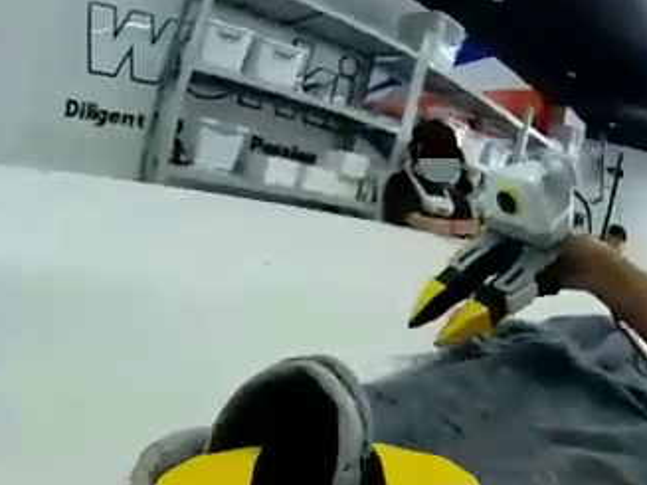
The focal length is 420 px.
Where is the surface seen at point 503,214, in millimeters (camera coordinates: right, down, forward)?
(161, -26, 352)

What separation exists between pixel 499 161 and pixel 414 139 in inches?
82.44

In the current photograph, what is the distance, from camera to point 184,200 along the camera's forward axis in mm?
874

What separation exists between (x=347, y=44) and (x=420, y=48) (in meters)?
0.57

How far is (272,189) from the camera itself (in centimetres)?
240.8

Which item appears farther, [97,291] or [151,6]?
[151,6]

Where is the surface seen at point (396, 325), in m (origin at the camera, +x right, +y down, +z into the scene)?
(0.077, 0.086, 0.428)

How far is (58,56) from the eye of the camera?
6.473 feet

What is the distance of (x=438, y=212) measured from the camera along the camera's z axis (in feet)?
5.91

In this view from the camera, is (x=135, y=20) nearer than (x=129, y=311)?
No

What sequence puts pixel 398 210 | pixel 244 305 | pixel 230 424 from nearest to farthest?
1. pixel 230 424
2. pixel 244 305
3. pixel 398 210

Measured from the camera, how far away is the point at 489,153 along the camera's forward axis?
11.463 ft

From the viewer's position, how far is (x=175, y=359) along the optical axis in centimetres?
25.2

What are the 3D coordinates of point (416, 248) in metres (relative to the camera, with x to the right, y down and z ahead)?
(0.231, 0.014, 1.029)

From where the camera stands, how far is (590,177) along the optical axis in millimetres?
5134

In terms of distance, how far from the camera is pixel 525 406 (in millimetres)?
281

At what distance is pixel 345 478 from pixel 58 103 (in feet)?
8.87

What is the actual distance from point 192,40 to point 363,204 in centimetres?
145.9

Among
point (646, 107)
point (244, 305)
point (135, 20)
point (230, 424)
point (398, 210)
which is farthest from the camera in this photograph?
point (646, 107)

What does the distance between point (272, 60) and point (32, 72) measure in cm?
145.1

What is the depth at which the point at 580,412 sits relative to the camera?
0.29 m

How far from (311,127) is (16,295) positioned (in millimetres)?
2990

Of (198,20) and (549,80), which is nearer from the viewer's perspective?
(198,20)
